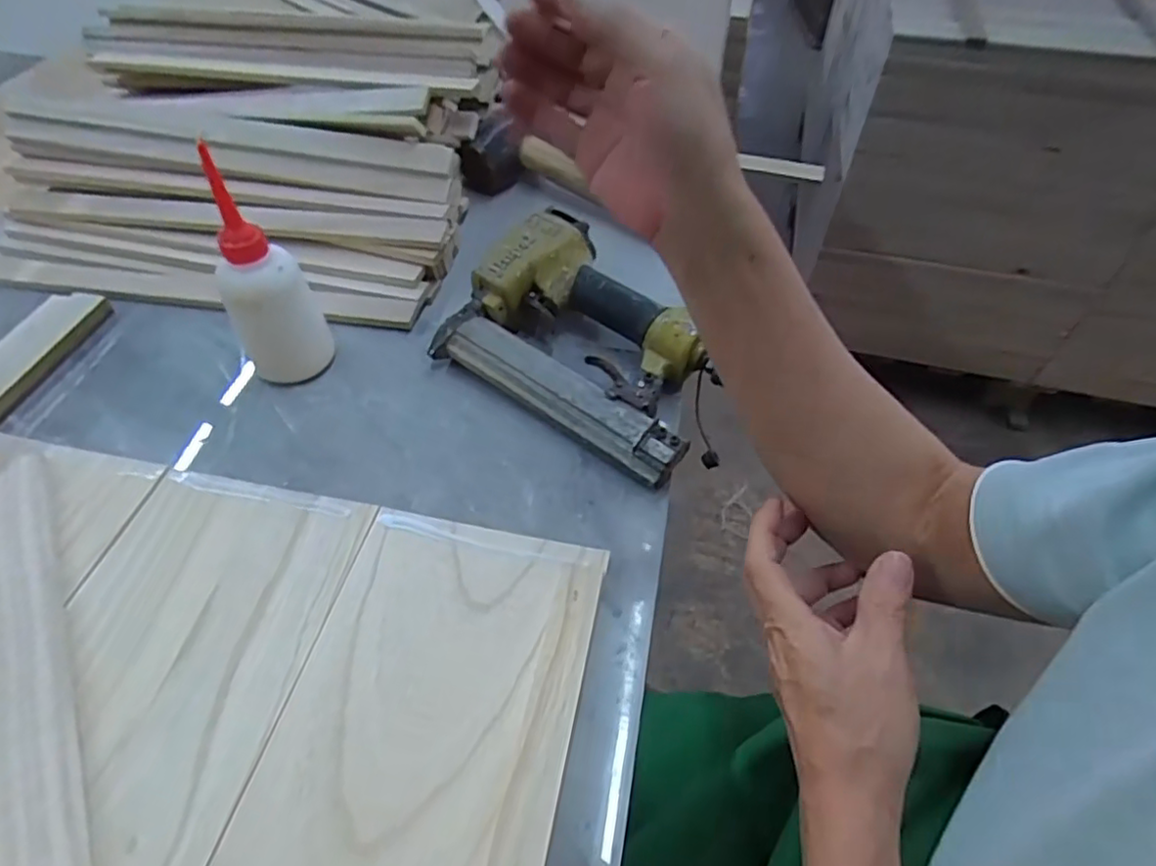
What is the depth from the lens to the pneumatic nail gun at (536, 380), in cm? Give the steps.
Edges: (447, 318), (682, 458)
Actual span across the line of sight ≈ 21.1 cm
Span in the image = √((682 - 447)² + (458 - 318)²) = 274 px
Focal length ≈ 650 px
Distance = focal length × actual span / span in the image = 650 × 21.1 / 274 = 50.1 cm
